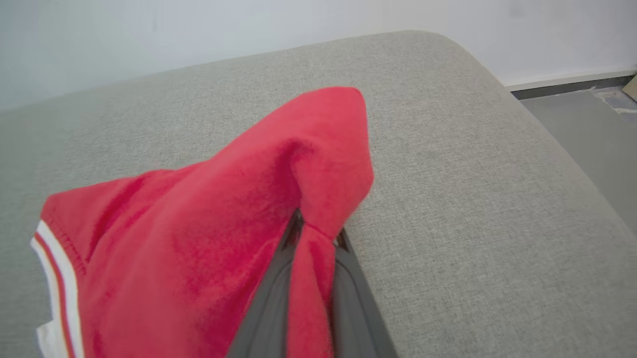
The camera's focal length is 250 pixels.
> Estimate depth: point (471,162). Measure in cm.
20cm
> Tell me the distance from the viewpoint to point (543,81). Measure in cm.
68cm
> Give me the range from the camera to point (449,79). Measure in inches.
10in
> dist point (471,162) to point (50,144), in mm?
415mm
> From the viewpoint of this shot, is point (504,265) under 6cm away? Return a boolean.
false
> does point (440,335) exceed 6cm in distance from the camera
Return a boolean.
true
